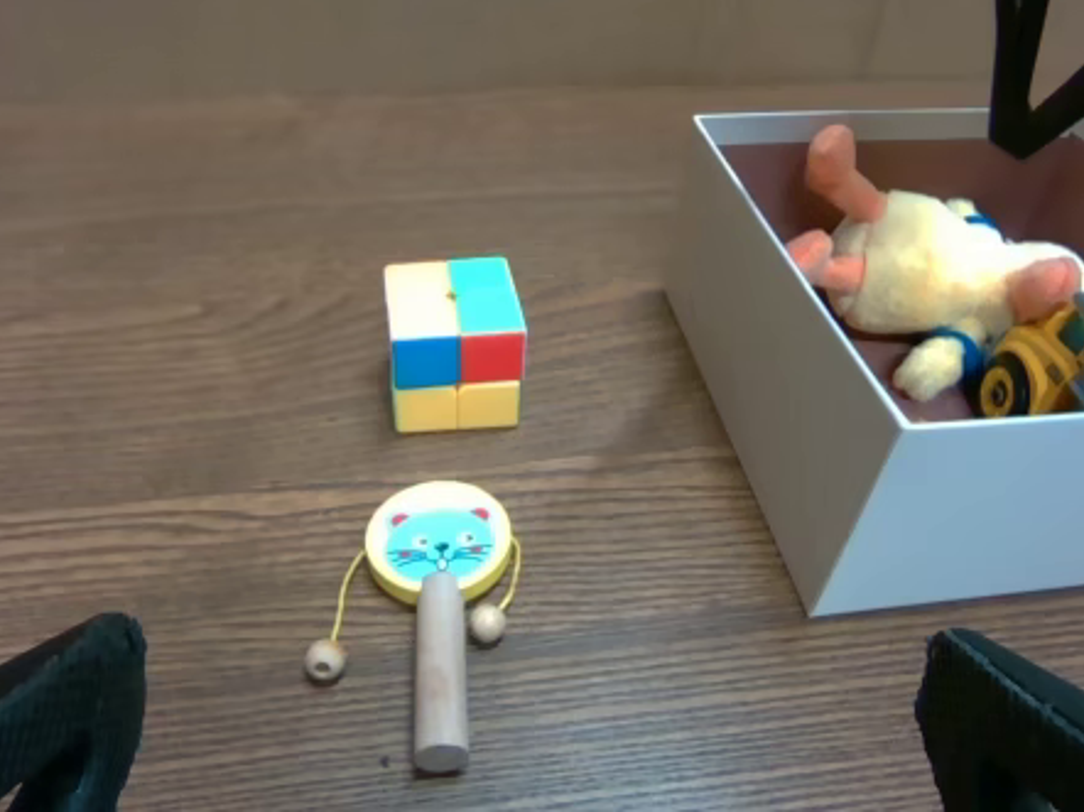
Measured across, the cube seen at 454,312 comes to two inches.
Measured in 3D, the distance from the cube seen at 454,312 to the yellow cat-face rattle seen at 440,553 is three inches.
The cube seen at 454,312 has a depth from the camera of twelve inches.
